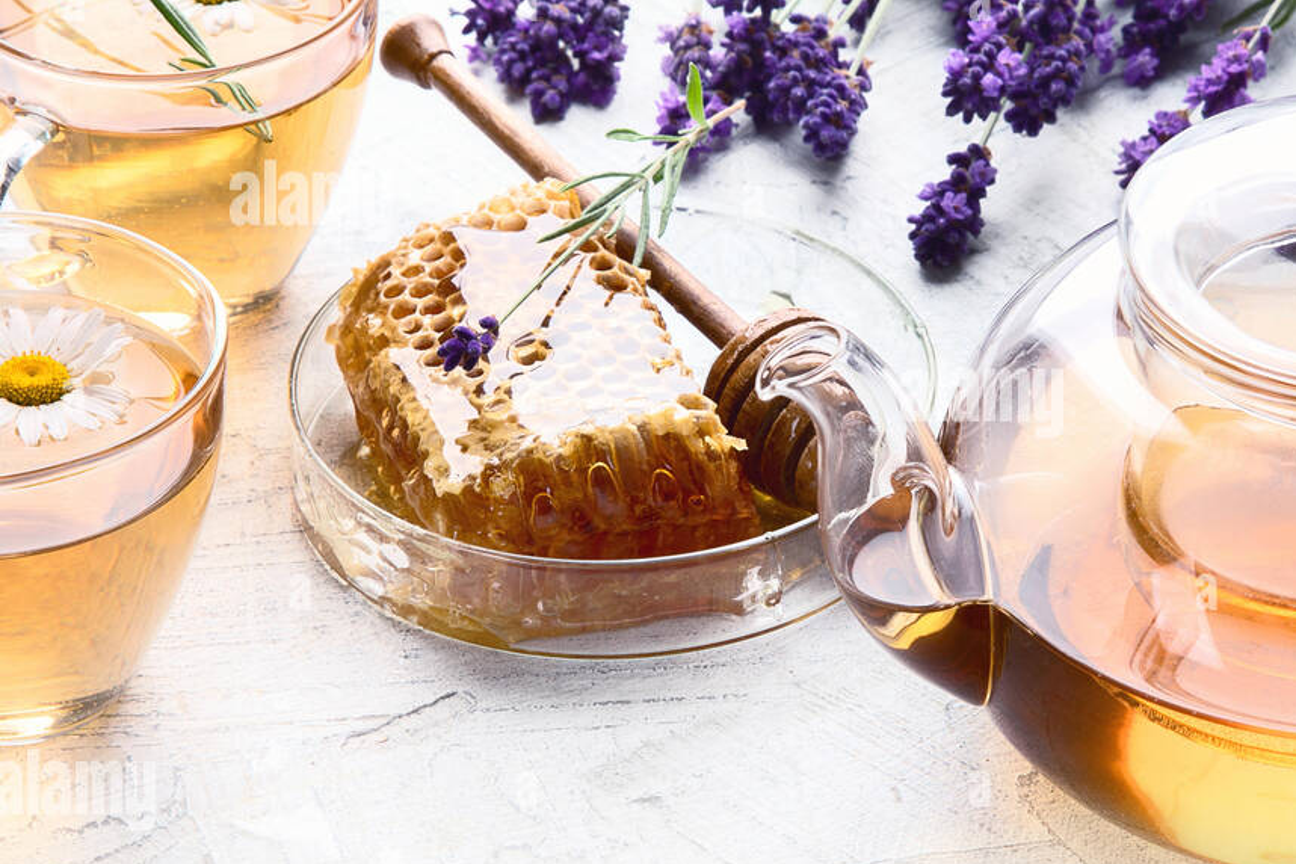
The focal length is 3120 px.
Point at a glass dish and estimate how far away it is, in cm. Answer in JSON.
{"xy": [597, 583], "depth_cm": 59.4}
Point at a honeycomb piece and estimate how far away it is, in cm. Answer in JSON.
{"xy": [535, 394], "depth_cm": 60.7}
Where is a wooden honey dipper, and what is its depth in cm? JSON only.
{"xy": [668, 275], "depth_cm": 64.1}
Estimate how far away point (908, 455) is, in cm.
55.3
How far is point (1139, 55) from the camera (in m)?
0.752
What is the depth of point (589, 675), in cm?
60.3
